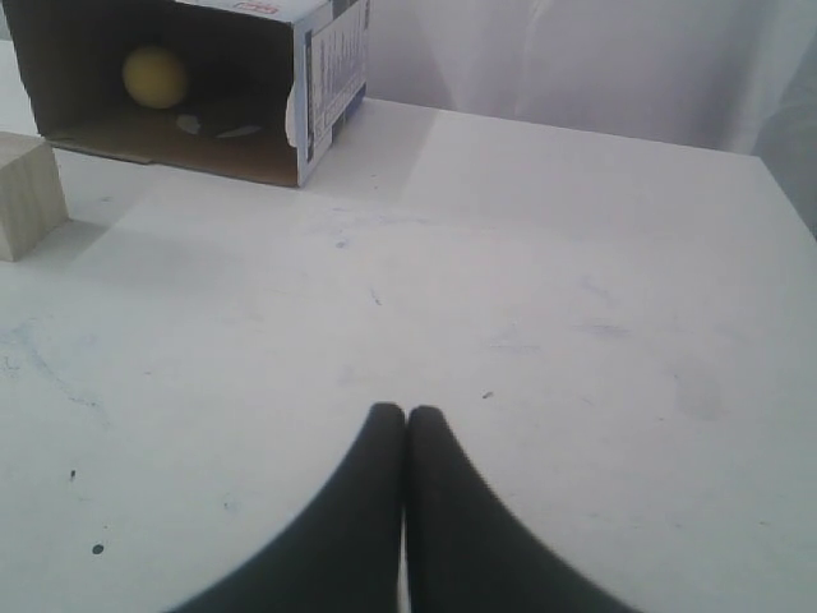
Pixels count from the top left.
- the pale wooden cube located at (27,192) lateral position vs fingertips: 247 mm to the left
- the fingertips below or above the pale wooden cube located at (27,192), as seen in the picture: below
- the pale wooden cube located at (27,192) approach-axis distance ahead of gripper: 316 mm
